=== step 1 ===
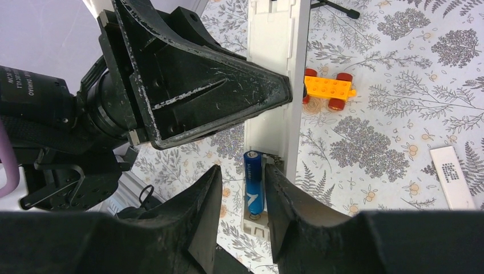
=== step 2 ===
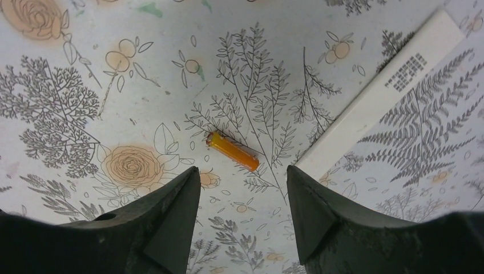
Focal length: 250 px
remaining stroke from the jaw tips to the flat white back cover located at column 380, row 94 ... 0.052 m
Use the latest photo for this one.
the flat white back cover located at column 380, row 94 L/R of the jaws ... Right
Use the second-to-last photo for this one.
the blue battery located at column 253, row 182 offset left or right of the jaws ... 0.006 m right
